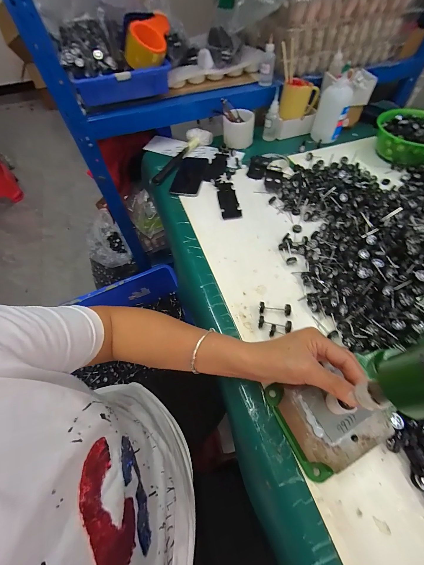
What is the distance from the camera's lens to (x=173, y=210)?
572 millimetres

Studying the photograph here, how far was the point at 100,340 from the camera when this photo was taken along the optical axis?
0.299 m

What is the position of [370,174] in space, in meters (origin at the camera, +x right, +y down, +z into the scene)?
(0.410, -0.282, 0.591)

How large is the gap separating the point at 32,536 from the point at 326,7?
3.546 feet

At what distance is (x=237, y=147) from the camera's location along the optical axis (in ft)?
2.283

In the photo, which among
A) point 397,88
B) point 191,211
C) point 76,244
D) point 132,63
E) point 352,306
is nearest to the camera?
point 352,306

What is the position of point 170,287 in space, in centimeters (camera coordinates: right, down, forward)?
(-17.3, 1.7, 97.4)

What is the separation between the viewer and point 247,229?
0.514 metres

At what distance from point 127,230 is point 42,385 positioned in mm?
870

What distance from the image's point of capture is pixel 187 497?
0.389 meters

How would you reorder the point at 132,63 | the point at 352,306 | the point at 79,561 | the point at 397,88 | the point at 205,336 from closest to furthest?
the point at 79,561, the point at 205,336, the point at 352,306, the point at 132,63, the point at 397,88

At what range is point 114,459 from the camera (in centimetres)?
23.5

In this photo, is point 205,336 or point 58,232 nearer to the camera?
point 205,336

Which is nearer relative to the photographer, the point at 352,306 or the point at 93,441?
the point at 93,441

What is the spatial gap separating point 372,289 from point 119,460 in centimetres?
42.4

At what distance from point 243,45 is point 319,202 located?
566 mm

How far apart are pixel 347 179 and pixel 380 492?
57.2 cm

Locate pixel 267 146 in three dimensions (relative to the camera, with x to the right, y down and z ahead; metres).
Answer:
(0.174, -0.428, 0.716)

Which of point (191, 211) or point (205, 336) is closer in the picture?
point (205, 336)

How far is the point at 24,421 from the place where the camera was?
18.4 centimetres

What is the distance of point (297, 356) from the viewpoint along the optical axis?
0.258 metres

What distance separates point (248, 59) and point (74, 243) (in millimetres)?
1461

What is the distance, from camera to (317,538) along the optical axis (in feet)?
0.864
